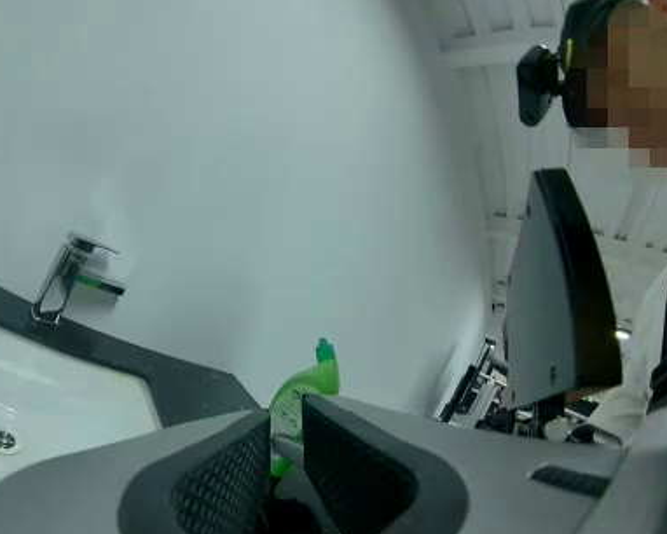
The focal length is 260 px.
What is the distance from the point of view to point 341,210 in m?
0.89

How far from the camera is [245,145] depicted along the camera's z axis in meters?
0.58

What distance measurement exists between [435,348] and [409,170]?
61.72 inches

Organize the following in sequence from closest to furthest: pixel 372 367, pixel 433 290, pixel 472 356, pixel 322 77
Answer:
pixel 322 77 → pixel 372 367 → pixel 433 290 → pixel 472 356

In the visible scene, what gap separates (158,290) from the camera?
50.2cm

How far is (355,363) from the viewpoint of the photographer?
120.7cm

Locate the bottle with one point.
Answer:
(299, 393)

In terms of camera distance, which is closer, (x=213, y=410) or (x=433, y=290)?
(x=213, y=410)

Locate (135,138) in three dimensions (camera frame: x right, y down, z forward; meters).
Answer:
(-0.378, -0.259, 0.397)

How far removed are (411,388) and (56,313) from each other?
7.134 ft

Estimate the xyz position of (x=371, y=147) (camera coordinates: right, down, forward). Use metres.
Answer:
(0.147, -0.440, 0.939)

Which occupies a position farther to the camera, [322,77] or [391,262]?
[391,262]

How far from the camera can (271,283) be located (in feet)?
2.42

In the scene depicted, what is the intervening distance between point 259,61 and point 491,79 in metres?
1.62

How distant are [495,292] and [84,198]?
446.6 centimetres

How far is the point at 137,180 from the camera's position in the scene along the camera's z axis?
42.1 cm

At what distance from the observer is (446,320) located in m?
2.15

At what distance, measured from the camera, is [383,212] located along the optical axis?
1.08m
